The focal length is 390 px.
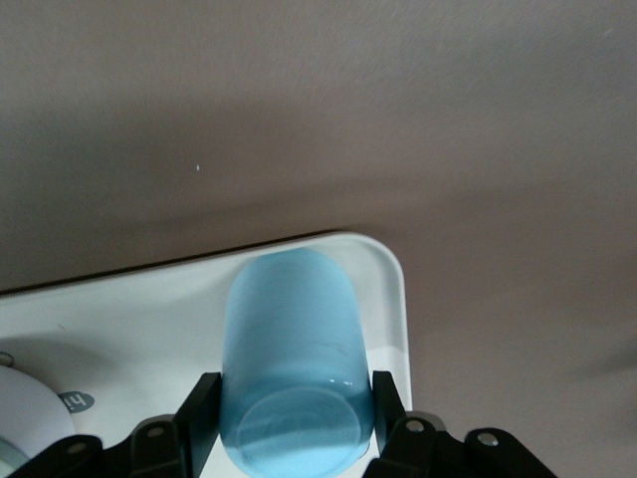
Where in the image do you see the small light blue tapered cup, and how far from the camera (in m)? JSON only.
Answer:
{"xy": [291, 363], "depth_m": 0.132}

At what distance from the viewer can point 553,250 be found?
0.764 ft

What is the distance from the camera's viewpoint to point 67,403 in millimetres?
221

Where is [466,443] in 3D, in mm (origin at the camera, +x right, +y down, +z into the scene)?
(41, 57, 109)

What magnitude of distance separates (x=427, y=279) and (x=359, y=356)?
9.5cm

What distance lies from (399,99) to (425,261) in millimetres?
91

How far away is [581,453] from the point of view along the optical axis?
31.3cm

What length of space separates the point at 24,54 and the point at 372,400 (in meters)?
0.196

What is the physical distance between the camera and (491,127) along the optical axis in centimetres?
19.8

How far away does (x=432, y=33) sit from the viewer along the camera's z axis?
17.6 centimetres

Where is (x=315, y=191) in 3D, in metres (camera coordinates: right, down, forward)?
(-0.003, -0.026, 0.197)

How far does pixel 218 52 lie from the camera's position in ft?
0.547

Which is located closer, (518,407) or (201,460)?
(201,460)

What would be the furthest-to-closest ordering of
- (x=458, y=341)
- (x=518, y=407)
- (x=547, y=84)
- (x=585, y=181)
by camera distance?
(x=518, y=407) → (x=458, y=341) → (x=585, y=181) → (x=547, y=84)

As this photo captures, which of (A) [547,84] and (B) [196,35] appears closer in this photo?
(B) [196,35]

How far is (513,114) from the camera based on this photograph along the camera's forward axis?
0.645ft

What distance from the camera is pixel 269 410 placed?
128 millimetres

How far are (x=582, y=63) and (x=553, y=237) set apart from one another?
9.5 centimetres

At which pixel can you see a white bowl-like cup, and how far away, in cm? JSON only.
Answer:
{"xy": [24, 423], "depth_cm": 18.4}
